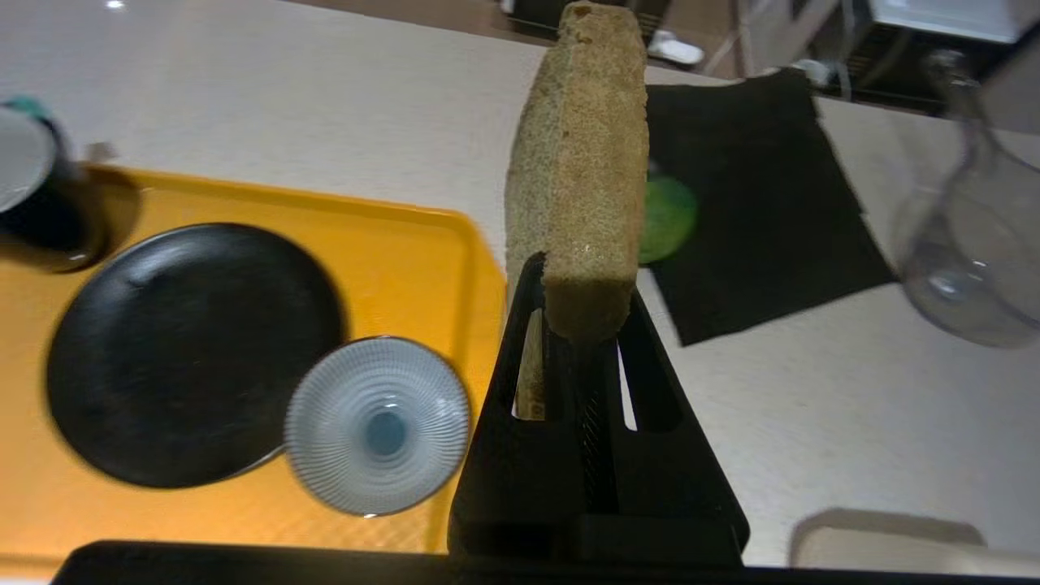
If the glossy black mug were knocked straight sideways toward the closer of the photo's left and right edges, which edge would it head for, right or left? Left.
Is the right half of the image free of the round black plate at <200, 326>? Yes.
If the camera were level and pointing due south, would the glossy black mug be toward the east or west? East.
